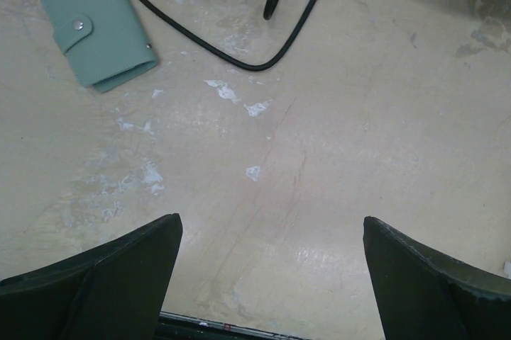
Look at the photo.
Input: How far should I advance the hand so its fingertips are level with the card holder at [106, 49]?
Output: 211 mm
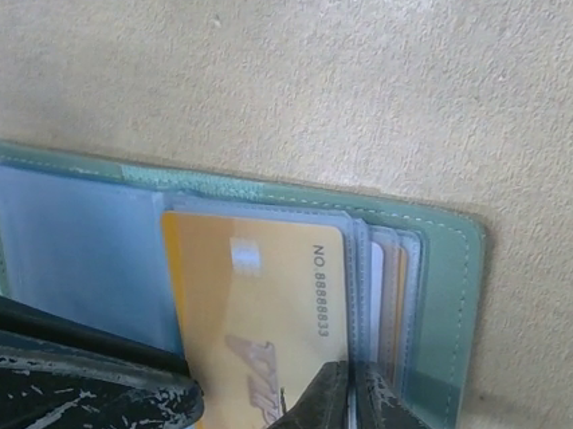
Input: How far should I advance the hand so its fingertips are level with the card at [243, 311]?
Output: 20 mm
